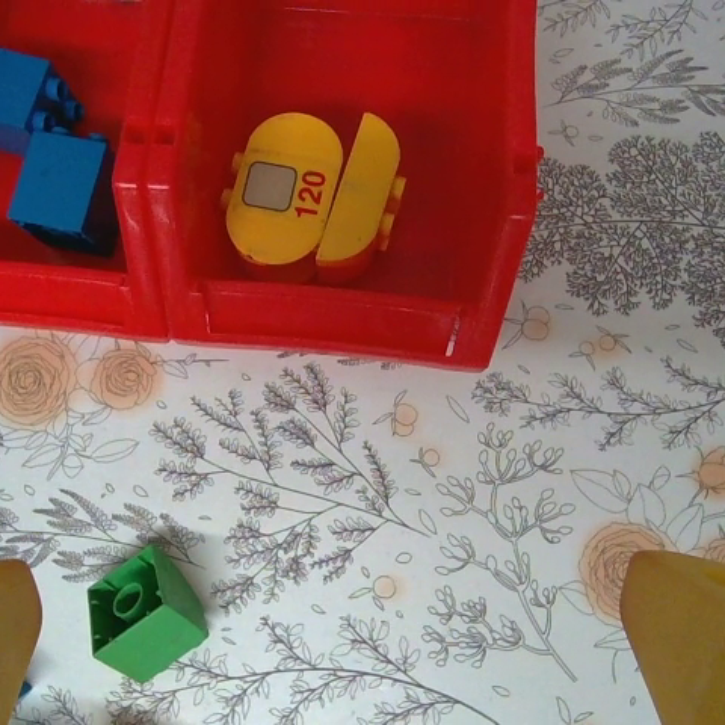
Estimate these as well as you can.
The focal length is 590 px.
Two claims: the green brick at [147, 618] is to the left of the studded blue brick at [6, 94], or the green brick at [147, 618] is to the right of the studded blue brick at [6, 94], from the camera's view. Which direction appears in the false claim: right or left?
left
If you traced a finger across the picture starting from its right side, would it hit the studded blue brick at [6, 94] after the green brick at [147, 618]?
yes
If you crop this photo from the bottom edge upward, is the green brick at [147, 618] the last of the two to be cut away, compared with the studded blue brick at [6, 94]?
no
